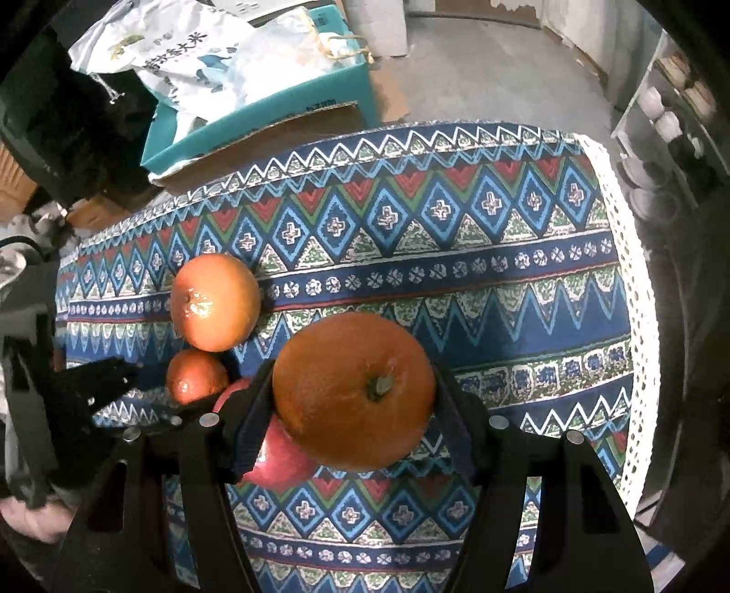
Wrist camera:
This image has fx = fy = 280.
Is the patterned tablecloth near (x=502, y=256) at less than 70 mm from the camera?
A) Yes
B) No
B)
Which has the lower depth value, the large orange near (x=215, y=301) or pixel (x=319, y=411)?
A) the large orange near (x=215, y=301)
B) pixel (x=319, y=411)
B)
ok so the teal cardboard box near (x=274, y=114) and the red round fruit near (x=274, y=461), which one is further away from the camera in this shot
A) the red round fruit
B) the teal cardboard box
B)
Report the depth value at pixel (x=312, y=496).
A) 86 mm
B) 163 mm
B)
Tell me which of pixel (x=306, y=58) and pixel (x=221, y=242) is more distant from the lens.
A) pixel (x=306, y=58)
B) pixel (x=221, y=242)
A)
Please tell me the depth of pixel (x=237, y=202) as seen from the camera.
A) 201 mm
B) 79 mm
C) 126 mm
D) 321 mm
A)
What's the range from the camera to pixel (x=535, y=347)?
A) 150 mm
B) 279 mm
A)
